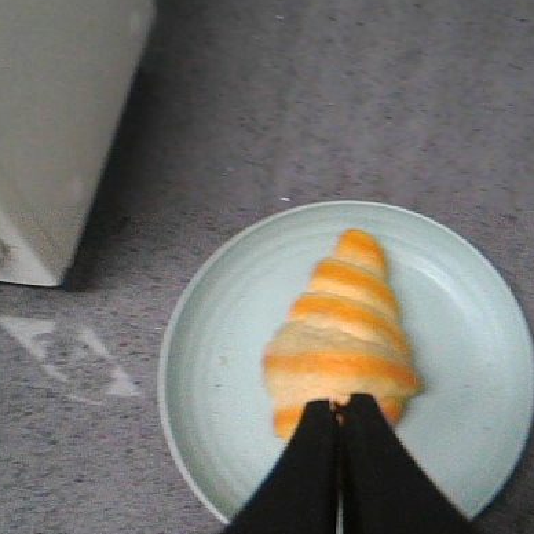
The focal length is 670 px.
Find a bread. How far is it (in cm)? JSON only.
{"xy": [337, 347], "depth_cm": 33.9}
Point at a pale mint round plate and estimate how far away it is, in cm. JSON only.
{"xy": [464, 427], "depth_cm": 37.2}
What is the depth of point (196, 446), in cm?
35.2
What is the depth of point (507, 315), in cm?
38.2
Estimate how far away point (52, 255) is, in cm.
34.9
